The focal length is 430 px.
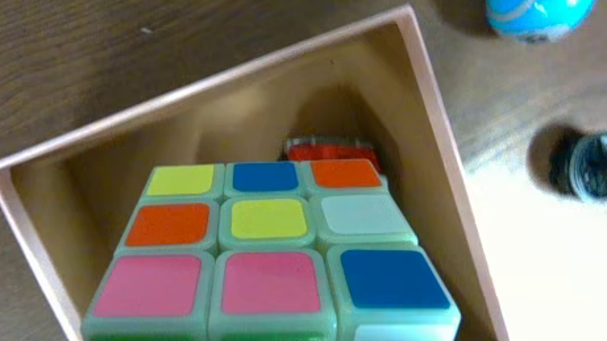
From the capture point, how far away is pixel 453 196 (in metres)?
0.209

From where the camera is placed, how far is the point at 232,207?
0.087 m

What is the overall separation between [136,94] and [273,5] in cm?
10.3

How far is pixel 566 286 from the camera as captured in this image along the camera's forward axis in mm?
350

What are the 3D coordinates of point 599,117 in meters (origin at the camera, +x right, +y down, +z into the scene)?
(0.229, -0.040, 0.346)

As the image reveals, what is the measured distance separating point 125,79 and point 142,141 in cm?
3.9

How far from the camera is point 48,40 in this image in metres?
0.248

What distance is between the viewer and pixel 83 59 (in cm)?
25.3

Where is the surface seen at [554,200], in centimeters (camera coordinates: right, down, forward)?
(19.4, 2.4, 34.1)

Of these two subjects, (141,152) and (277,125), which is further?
(277,125)

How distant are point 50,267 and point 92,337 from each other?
0.129 m

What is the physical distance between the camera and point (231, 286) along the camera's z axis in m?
0.067

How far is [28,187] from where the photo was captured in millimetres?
175

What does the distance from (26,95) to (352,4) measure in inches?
8.34

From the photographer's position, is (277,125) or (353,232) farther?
(277,125)

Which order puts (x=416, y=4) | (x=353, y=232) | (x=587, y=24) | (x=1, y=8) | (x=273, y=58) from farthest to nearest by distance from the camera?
(x=587, y=24) > (x=416, y=4) > (x=1, y=8) > (x=273, y=58) > (x=353, y=232)

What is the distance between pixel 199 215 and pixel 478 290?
0.597 ft

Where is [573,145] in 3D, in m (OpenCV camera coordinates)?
(0.194, -0.018, 0.321)

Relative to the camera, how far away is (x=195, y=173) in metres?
0.101

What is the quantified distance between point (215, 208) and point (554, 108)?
32.8 cm

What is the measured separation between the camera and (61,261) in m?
0.177

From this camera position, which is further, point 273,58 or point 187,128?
point 187,128

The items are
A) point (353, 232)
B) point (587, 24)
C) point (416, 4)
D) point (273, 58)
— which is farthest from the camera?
point (587, 24)
